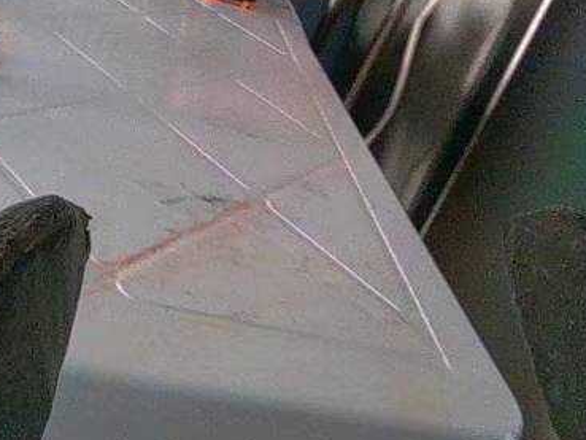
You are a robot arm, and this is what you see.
<question>Which is the closer of the two, point (61,134) or point (416,396)?</question>
<answer>point (416,396)</answer>
<question>Is the distance from the camera to point (240,293) greater than the distance to point (102,426)?</question>
<answer>yep</answer>
<question>I'd like the distance from the camera to point (550,316).</question>
<answer>about 0.095 meters</answer>
<question>Point (466,428) is how far from the camera?</question>
<answer>about 0.236 meters</answer>
<question>Point (416,396) and point (61,134): distance?</question>
<answer>about 0.195 meters</answer>
